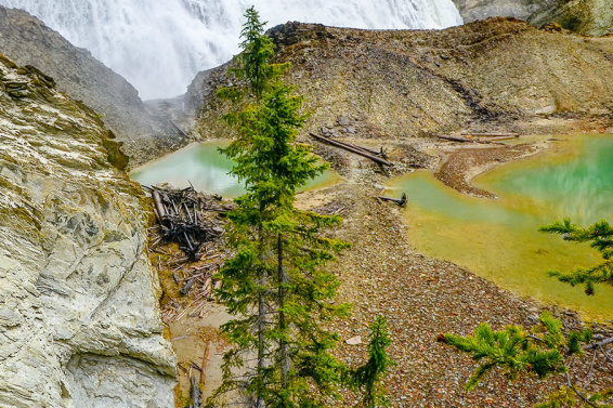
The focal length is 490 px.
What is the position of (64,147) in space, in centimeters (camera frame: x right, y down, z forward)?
(-335, -81, 640)

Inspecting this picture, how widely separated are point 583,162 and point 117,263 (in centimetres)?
2226

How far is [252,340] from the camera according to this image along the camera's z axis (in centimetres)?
691

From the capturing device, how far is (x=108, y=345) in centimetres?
600

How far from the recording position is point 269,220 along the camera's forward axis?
20.7 feet

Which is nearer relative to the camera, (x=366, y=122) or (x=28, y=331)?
(x=28, y=331)

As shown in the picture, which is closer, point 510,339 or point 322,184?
point 510,339

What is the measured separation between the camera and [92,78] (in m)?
23.3

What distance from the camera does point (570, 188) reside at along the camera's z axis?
2022 cm

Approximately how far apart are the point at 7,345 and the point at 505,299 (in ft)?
35.5

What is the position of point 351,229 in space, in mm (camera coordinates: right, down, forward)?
(1378, 655, 16490)

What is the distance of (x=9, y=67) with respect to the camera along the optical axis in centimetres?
607

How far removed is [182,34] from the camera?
30.7 meters

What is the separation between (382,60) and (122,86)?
15744mm

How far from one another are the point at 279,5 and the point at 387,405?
113 ft

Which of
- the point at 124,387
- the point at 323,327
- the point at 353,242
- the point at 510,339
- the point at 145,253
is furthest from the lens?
the point at 353,242

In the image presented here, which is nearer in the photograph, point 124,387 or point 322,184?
point 124,387

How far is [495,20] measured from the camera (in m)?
33.1

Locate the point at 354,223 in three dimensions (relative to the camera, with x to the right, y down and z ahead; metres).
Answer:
(1.53, 0.46, 16.93)

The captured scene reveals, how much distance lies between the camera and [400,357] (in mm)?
10664

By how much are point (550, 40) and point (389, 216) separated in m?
23.1

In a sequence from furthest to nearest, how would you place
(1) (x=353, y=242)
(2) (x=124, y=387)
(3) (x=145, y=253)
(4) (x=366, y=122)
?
(4) (x=366, y=122) > (1) (x=353, y=242) > (3) (x=145, y=253) > (2) (x=124, y=387)

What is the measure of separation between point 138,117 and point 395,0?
26.1 meters
